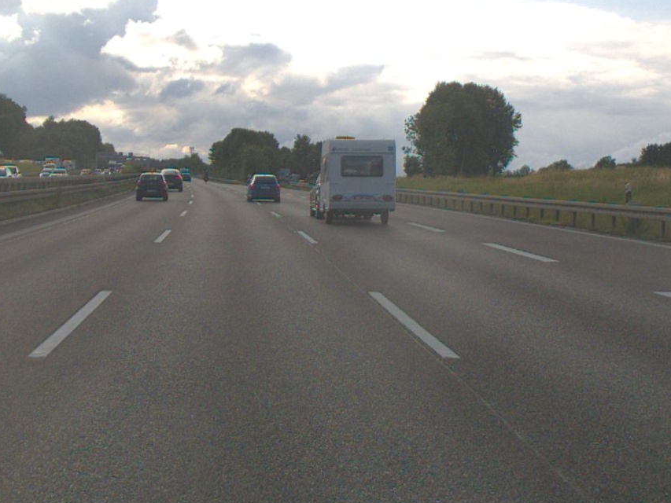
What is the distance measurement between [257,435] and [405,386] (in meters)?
1.94

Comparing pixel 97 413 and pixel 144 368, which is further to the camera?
pixel 144 368

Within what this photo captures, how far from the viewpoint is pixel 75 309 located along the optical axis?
46.3 ft

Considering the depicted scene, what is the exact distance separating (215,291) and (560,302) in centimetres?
431

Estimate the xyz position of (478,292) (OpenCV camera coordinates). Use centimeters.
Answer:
(186, 50, 1669)

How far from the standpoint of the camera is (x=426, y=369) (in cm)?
1005

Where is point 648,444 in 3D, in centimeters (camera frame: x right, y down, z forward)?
(179, 105, 743)

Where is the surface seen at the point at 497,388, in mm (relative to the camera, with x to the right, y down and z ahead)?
(1154, 930, 9220)

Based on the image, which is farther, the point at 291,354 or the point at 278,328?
the point at 278,328

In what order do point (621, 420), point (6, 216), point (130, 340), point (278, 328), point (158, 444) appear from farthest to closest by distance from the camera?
point (6, 216) > point (278, 328) > point (130, 340) > point (621, 420) > point (158, 444)

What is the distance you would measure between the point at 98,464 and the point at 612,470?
267 cm

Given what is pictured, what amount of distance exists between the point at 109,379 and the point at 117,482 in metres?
3.25

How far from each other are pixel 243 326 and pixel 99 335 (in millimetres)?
1503

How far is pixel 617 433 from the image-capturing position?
25.2 feet

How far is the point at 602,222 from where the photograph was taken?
3652cm

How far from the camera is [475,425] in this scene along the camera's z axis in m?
7.88

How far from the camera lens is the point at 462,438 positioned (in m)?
7.50

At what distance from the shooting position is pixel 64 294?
15784 mm

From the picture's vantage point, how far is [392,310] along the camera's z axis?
14.3 meters

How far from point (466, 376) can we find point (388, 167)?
27.8 m

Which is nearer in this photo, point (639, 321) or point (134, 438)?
point (134, 438)

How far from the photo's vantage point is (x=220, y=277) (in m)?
18.5

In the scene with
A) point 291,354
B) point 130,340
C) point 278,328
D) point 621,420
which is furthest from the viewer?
point 278,328
